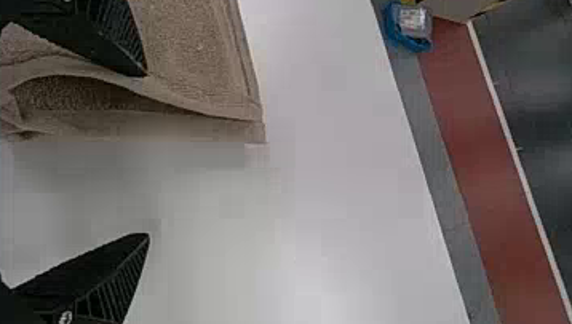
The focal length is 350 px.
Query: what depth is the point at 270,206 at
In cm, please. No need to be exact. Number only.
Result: 27
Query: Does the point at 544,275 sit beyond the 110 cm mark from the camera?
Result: yes
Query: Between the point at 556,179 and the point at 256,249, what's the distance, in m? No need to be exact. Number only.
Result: 3.52
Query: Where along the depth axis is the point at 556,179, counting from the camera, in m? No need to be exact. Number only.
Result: 2.92
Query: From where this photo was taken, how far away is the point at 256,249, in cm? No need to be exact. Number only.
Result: 26
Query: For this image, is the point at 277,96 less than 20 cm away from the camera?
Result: no
